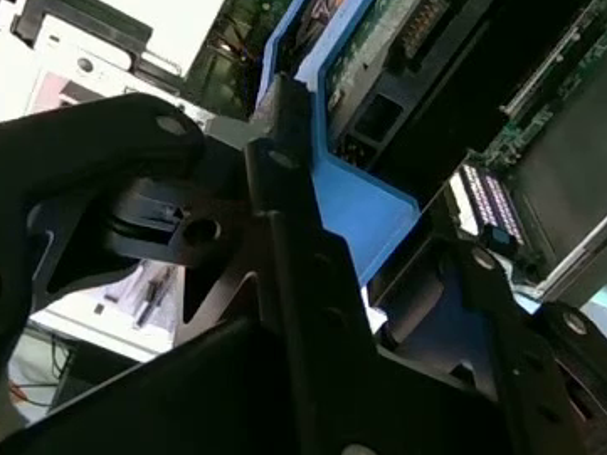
which farther the point at x=377, y=304 or the point at x=168, y=17 = point at x=168, y=17
distance camera to the point at x=580, y=234 (cm) = 40.4
sensor-to-point at x=454, y=244 distance (cm) = 12.8
the point at x=199, y=34 to the point at x=377, y=304 straight line (cm) = 22.1
the point at x=454, y=244 / the point at x=126, y=41 distance (cm) = 23.2
point-to-point distance the point at x=168, y=17–the point at x=113, y=296 (cm) = 34.9
lens-to-point at x=113, y=296 distance (cm) = 60.2
